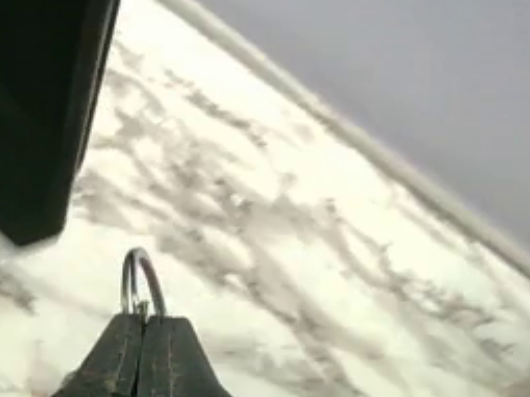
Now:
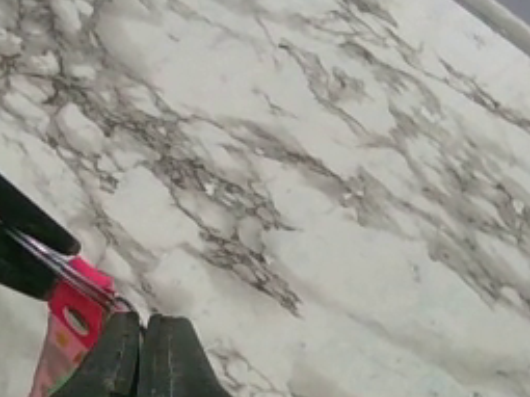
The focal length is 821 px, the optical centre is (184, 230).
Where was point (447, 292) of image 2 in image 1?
[177, 281]
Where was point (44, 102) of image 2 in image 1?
out of view
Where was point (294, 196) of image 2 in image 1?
hidden
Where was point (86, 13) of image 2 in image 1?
out of view
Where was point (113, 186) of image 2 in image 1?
out of view
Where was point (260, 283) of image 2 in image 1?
out of view
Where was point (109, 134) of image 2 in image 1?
out of view
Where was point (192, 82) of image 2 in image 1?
out of view
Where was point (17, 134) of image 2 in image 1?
out of view
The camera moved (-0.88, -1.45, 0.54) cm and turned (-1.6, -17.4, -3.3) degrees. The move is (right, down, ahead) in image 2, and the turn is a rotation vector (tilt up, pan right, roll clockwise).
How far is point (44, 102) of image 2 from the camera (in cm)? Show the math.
Match in image 1: out of view, so can't triangulate
Depth: about 48.7 cm
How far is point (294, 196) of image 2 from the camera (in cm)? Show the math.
Match in image 1: hidden, so can't triangulate
Depth: about 48.7 cm
